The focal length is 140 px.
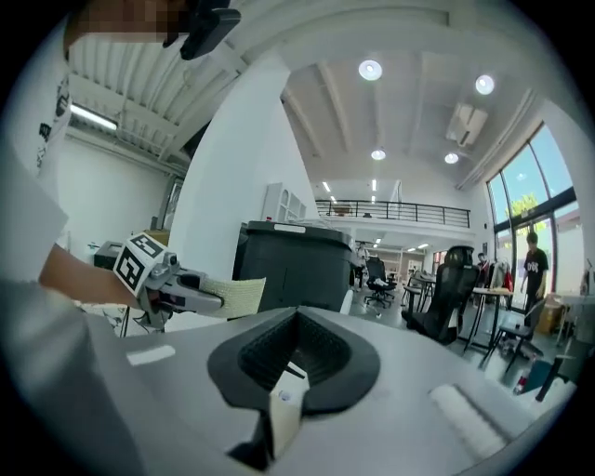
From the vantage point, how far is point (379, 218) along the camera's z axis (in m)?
5.045

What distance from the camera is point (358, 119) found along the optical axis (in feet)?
11.960

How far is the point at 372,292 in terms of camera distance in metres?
3.222

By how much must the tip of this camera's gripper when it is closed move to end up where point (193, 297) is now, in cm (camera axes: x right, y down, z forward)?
(-16.9, 4.7, 9.0)

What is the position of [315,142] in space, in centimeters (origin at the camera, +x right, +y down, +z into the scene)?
(72.1, -383.4, 490.2)

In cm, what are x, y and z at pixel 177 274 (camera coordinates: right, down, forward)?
(-24.0, 7.1, 22.5)

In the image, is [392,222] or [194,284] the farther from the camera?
[392,222]

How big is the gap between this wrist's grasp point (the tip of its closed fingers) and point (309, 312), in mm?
20

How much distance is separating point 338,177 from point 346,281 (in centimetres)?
597.6

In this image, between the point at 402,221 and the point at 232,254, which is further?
the point at 402,221

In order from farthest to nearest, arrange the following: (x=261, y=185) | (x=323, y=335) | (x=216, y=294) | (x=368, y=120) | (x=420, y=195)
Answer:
(x=420, y=195) → (x=368, y=120) → (x=261, y=185) → (x=216, y=294) → (x=323, y=335)

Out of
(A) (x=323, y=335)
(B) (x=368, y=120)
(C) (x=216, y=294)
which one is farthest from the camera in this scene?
(B) (x=368, y=120)

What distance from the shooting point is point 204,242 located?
48.4 centimetres

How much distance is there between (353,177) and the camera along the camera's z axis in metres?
5.342

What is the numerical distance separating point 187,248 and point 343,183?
19.952ft

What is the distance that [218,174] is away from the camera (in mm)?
517

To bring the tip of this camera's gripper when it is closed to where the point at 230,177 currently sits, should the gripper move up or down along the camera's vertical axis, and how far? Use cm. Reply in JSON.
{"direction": "up", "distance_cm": 33.0}

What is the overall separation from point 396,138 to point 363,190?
2.390 metres

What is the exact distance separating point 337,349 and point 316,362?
0.094ft

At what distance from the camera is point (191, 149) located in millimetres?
1966

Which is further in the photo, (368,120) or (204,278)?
(368,120)

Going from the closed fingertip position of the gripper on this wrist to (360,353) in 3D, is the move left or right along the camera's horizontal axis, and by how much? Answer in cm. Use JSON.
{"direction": "right", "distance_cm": 3.5}

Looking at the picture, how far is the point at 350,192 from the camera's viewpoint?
5.617 metres

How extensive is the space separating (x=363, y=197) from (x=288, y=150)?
4322mm

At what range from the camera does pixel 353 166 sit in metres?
5.160

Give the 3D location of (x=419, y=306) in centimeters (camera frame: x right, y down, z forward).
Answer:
(285.0, 156.5, 246.9)

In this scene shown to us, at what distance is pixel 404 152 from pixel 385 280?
16.267 feet
